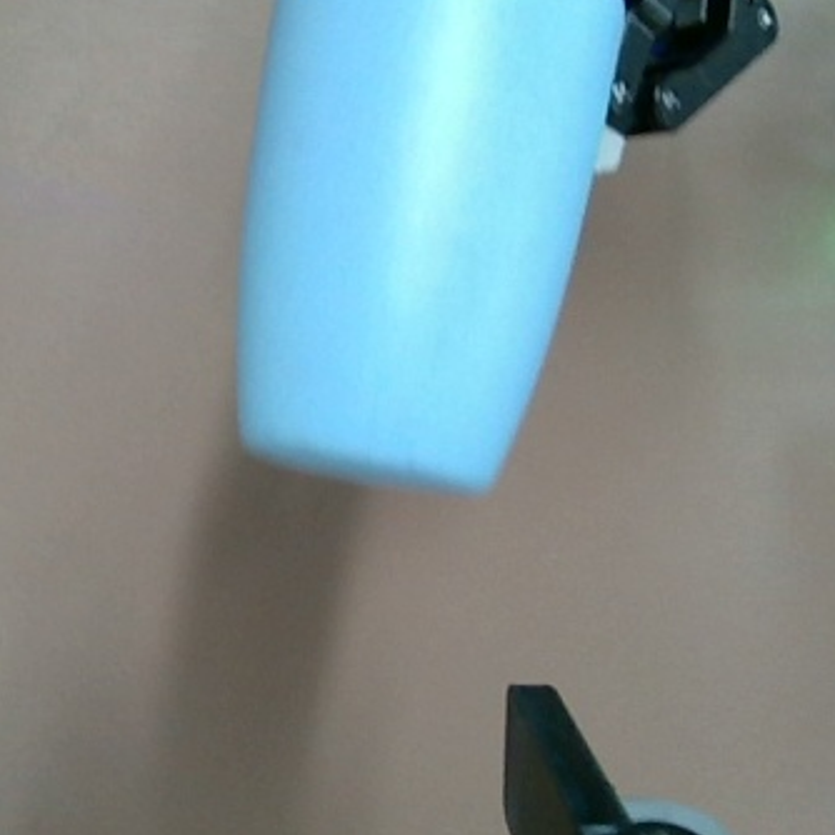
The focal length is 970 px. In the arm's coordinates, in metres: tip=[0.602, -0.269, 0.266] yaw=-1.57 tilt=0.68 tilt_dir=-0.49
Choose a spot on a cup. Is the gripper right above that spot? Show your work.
Cup: pixel (416, 201)
Where the gripper would land: (27, 796)
Error right in the picture ≈ 0.020 m
Error up in the picture ≈ 0.078 m
Picture right, in the arm's axes = (cos(yaw), sin(yaw)) = (cos(-1.57), sin(-1.57)) = (0.001, -1.000)
Picture up, in the arm's axes = (-sin(yaw), cos(yaw)) = (1.000, 0.001)
Move = error right · picture right + error up · picture up = 0.020 · (0.001, -1.000) + 0.078 · (1.000, 0.001) = (0.078, -0.020) m
Goal = tip + move = (0.602, -0.269) + (0.078, -0.020) = (0.680, -0.289) m
Length of the move = √(0.078² + (-0.020)²) = 0.081 m
Lined up (within 0.02 m)? 0.081 ≥ 0.02, so no
